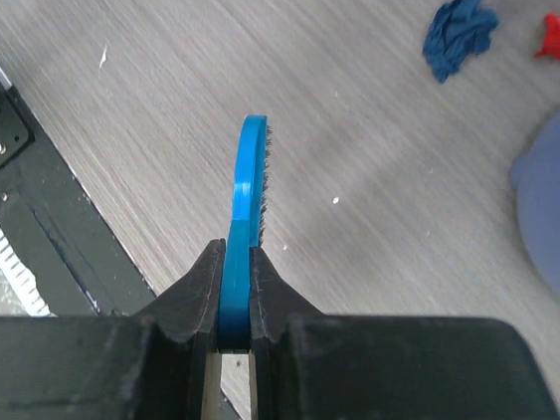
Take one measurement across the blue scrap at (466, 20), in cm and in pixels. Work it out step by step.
Actual span ≈ 4.9 cm
Opposite edges: (447, 2), (489, 41)
Apparent span = sqrt((489 - 447)^2 + (41 - 2)^2) = 57 px
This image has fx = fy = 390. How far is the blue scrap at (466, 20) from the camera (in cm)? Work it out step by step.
Depth = focal length * actual span / apparent span = 390 * 4.9 / 57 = 33.5 cm
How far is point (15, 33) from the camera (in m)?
0.429
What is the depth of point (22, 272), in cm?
40.7
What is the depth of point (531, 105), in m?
0.318
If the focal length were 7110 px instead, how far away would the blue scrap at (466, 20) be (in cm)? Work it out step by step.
Depth = focal length * actual span / apparent span = 7110 * 4.9 / 57 = 611.2 cm
